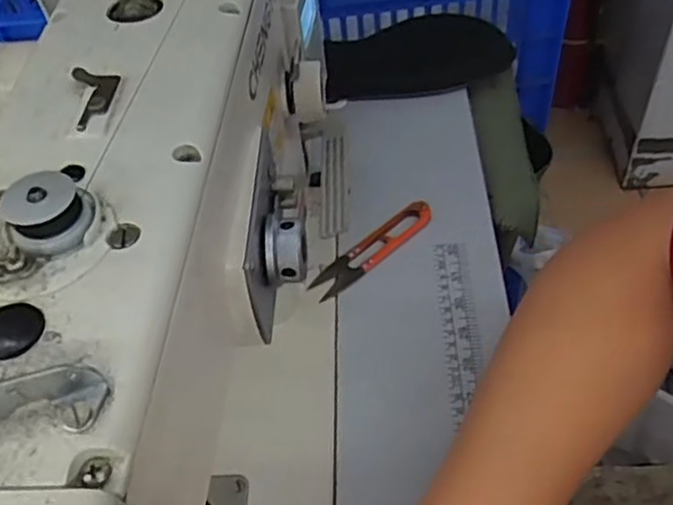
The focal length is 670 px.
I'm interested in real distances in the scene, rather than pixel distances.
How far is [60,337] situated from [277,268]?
0.14 metres

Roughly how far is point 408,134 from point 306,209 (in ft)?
0.45

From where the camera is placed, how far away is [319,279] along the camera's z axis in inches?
20.19

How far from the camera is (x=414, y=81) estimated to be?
64.8 cm

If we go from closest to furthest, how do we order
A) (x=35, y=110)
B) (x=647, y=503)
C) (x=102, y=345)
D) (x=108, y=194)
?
(x=102, y=345) → (x=108, y=194) → (x=35, y=110) → (x=647, y=503)

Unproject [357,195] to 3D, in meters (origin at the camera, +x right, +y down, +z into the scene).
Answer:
(0.018, -0.048, 0.563)

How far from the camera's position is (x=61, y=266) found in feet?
0.77

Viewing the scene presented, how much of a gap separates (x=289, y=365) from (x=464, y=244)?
6.72 inches

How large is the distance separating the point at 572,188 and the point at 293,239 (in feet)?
4.59

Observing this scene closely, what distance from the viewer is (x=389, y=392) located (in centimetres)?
44.4

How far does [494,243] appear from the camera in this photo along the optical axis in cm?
52.7

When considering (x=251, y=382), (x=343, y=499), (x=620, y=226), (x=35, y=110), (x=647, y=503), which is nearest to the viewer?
(x=35, y=110)

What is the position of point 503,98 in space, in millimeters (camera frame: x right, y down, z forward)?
(170, -156, 671)

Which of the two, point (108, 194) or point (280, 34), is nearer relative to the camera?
point (108, 194)

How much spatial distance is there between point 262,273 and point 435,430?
0.17 metres

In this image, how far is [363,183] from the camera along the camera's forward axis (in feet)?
1.87

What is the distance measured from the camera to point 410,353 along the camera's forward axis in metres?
0.46

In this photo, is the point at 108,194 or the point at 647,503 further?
the point at 647,503

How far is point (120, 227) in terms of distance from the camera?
24.7cm

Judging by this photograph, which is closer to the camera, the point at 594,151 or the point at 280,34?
the point at 280,34

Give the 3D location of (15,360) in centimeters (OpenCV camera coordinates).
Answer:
(-9.9, 3.3, 21.2)

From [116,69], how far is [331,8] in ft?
1.48

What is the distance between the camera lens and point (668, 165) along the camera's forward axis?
154.0 centimetres
